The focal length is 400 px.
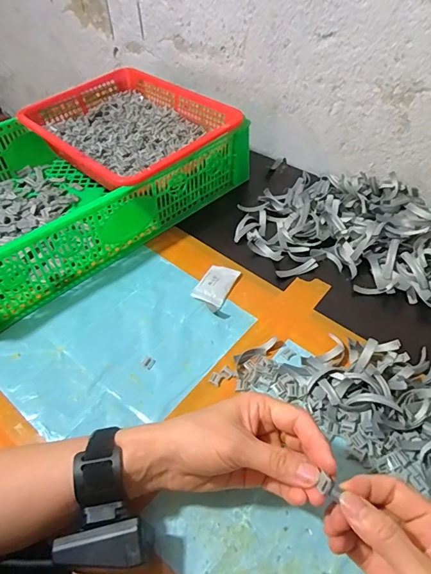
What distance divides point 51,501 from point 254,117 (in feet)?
2.083

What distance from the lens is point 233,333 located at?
0.459 m

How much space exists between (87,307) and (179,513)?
0.258 meters

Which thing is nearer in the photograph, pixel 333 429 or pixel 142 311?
pixel 333 429

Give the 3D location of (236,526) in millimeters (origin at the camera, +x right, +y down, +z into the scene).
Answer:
(17, 195, 329)

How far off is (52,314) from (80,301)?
3.6cm

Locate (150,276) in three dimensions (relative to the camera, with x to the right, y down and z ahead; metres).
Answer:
(-0.084, -0.014, 0.523)

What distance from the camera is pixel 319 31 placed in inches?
21.50

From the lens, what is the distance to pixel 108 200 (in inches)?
19.01

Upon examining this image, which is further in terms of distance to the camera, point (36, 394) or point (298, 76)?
point (298, 76)

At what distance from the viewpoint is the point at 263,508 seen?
0.337 meters

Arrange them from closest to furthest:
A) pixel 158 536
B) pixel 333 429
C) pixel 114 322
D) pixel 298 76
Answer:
pixel 158 536 < pixel 333 429 < pixel 114 322 < pixel 298 76

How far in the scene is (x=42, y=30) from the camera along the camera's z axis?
96.5 centimetres

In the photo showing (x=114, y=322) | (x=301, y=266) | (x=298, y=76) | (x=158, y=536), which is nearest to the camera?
(x=158, y=536)

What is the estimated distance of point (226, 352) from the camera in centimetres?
44.0

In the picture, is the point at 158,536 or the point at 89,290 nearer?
the point at 158,536

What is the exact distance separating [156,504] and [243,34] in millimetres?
650

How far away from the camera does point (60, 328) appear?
469 mm

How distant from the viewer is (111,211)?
1.664ft

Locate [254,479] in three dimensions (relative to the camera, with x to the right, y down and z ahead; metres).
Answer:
(0.031, 0.150, 0.314)

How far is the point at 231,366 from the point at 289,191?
0.317 meters

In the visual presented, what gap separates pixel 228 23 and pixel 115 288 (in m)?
0.458

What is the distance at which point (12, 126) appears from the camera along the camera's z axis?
2.030 ft
